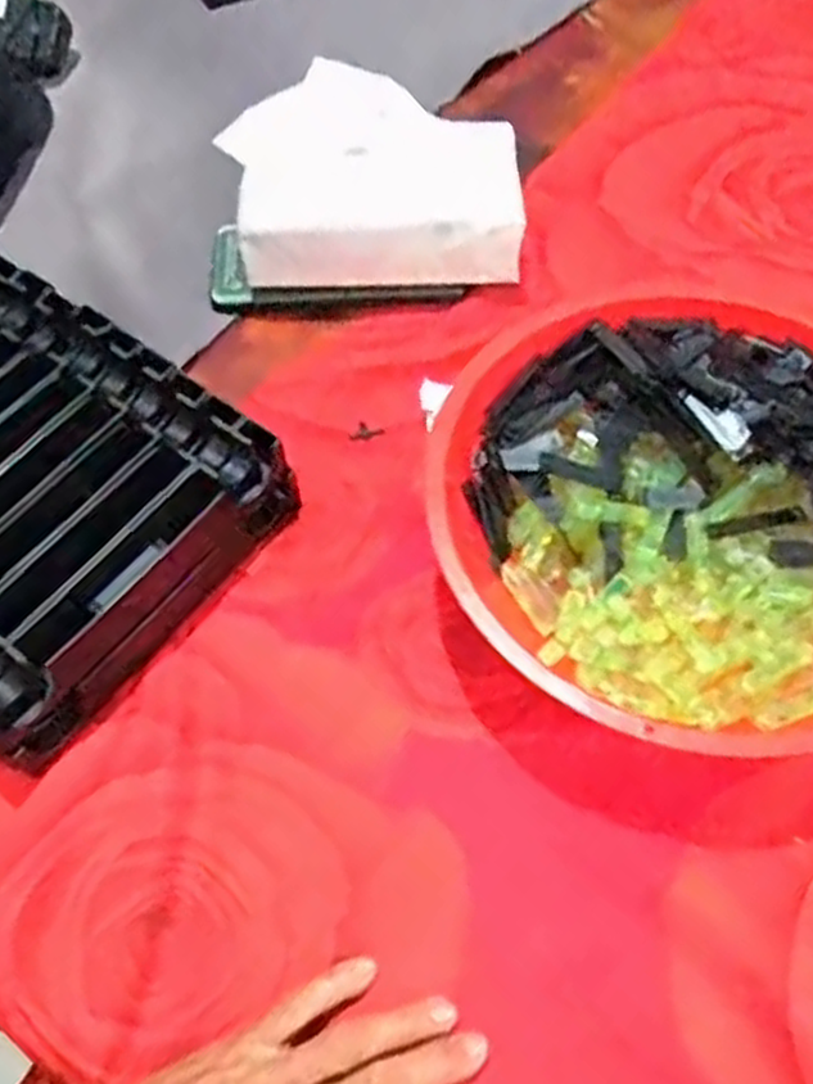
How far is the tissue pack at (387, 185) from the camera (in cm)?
57.3
